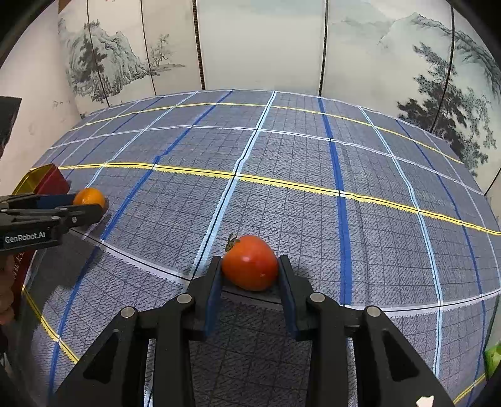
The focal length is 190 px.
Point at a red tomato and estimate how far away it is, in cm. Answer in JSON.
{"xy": [250, 262], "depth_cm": 10.1}
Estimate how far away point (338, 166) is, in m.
0.20
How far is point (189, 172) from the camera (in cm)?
19.7
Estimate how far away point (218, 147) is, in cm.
22.5
